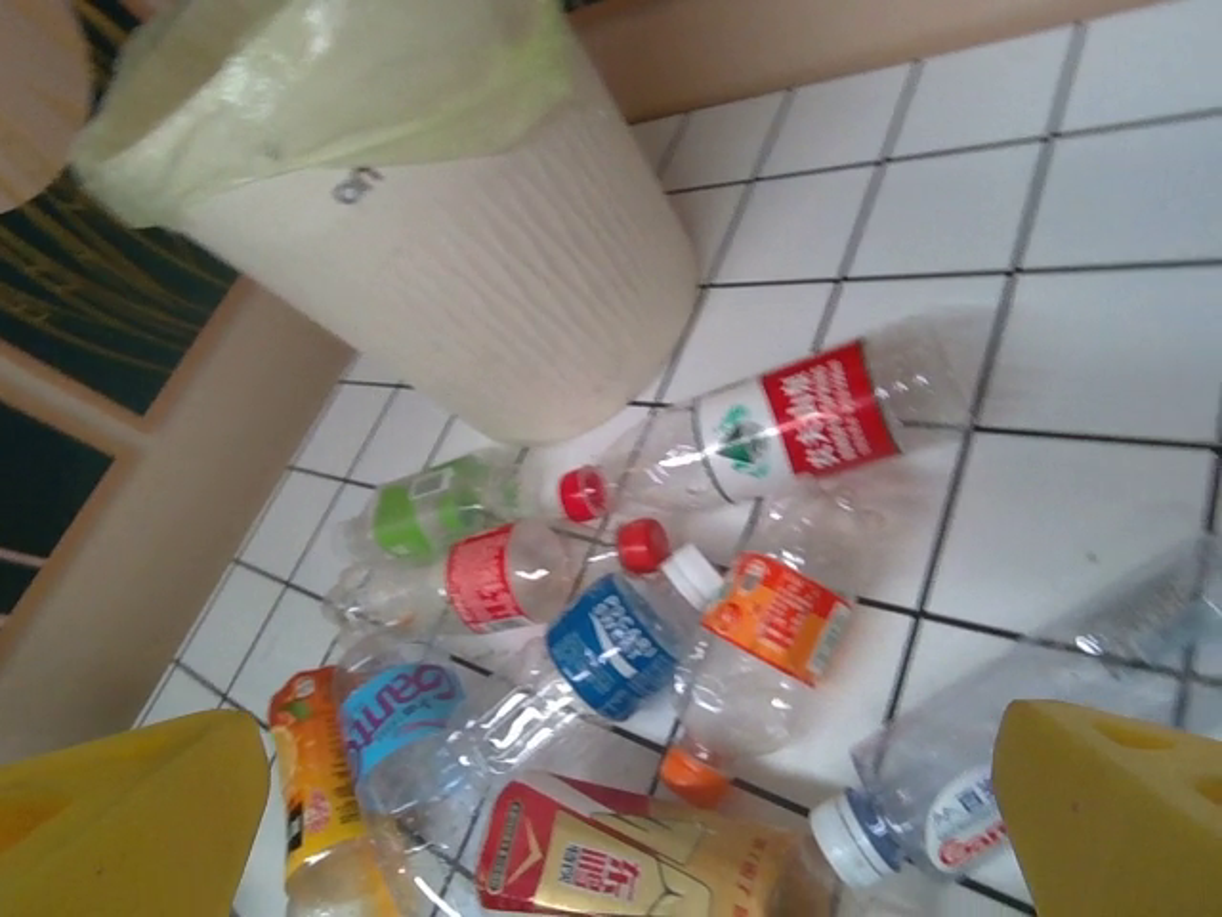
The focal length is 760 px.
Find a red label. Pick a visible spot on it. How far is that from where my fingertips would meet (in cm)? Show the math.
Where the fingertips would meet: pixel (627, 745), depth ≈ 9.3 cm
Red label: pixel (821, 396), depth ≈ 36.0 cm
Forward = object depth − fingertip depth = 36.0 − 9.3 = 26.7 cm
Right of the fingertips ≈ 9.9 cm
Down from the fingertips ≈ -6.8 cm
Straight-line distance = √(forward² + right² + down²) = √(26.7² + 9.9² + (-6.8)²) = 29.3 cm
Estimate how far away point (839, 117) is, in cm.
54.9
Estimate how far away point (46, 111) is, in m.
0.630
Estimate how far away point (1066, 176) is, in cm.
42.0
